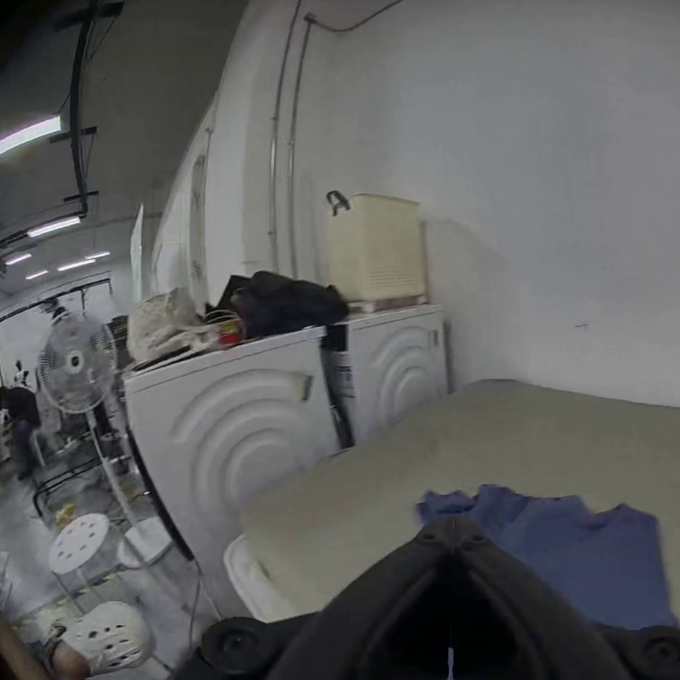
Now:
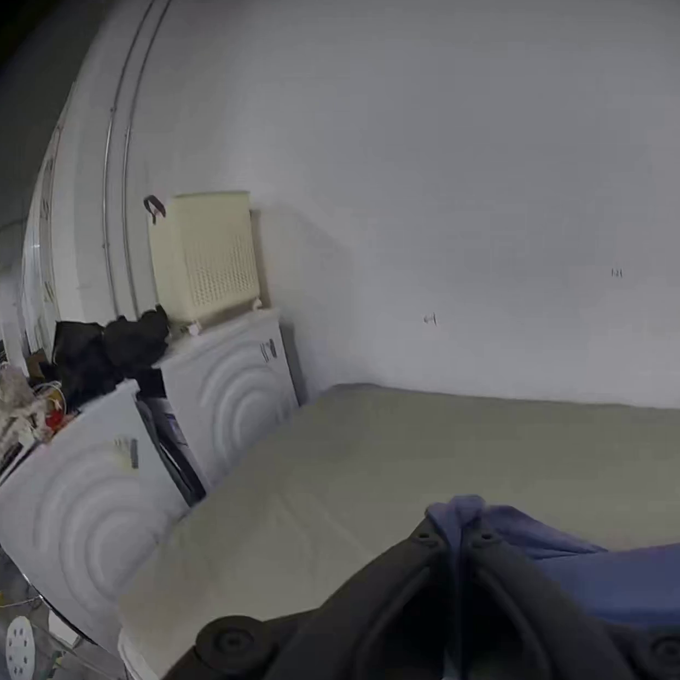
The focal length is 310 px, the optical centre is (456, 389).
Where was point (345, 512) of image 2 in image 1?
[512, 461]
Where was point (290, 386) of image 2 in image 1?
[444, 374]
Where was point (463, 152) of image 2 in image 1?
[608, 182]
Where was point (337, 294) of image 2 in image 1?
[496, 297]
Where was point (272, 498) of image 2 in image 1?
[439, 447]
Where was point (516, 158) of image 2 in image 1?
[652, 189]
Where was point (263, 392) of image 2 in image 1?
[424, 372]
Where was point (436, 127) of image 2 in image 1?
[584, 160]
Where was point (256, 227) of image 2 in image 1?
[424, 235]
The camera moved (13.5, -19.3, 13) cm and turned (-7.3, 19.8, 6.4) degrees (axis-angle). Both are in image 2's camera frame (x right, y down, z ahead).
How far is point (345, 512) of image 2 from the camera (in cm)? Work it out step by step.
Match in image 1: (512, 461)
Lens distortion: too large to triangulate
Depth ≈ 62.0 cm
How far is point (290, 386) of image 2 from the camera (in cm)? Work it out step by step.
Match in image 1: (444, 374)
Lens distortion: too large to triangulate
Depth ≈ 116.9 cm
